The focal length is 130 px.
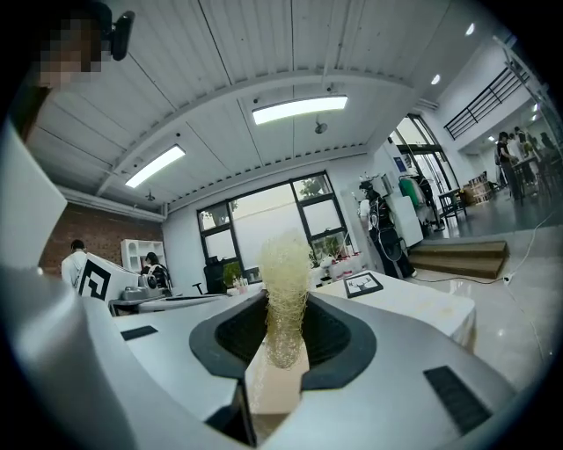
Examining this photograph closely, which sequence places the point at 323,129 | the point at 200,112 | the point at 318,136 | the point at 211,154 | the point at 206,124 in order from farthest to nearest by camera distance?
the point at 318,136
the point at 211,154
the point at 323,129
the point at 206,124
the point at 200,112

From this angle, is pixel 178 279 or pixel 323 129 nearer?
pixel 323 129

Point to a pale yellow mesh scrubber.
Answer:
[285,281]

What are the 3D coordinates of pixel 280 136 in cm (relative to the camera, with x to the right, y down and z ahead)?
(-6.1, -161.9, 213.9)

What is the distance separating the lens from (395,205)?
2198 millimetres

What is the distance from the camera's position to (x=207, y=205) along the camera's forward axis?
313.6 cm

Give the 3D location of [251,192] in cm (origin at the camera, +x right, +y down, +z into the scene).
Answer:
(-81.1, -82.7, 321.3)

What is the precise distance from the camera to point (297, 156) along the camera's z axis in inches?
113.95

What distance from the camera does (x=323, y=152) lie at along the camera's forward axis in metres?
2.879

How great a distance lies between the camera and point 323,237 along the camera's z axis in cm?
303.3

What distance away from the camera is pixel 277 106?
1.200m

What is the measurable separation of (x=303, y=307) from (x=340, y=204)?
10.413ft

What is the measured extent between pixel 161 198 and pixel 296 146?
3.445 metres

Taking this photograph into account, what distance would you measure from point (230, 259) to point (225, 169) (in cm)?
211.0

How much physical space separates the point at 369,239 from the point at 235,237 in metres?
2.938

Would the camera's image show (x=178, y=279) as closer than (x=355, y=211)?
No

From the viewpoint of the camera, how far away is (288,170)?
3075 millimetres

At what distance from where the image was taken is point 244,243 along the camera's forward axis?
3.109 m
